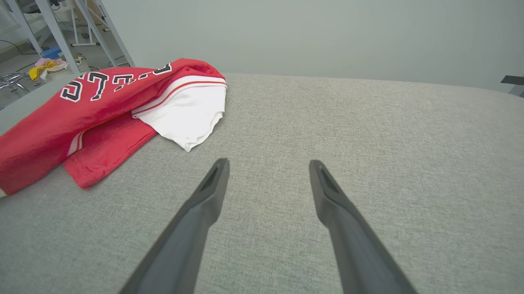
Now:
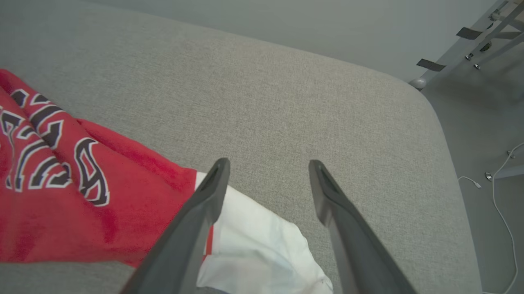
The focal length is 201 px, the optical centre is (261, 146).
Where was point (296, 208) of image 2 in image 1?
[484, 208]
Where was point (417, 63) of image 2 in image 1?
[502, 81]
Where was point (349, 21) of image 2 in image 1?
[423, 54]
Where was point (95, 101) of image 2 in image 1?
[253, 131]
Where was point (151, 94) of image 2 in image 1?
[296, 123]
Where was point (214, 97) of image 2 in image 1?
[349, 120]
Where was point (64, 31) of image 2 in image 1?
hidden
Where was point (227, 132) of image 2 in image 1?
[377, 145]
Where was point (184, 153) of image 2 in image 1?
[347, 165]
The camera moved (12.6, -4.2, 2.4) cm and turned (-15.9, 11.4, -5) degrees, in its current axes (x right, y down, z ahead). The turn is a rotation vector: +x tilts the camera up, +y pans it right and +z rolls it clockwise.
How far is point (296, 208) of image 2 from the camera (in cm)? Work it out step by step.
Match in image 1: (484, 208)
Lens distortion: too large to triangulate
Depth: about 19.4 cm
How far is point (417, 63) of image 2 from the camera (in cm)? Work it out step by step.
Match in image 1: (502, 81)
Lens distortion: too large to triangulate
Depth: about 49.3 cm
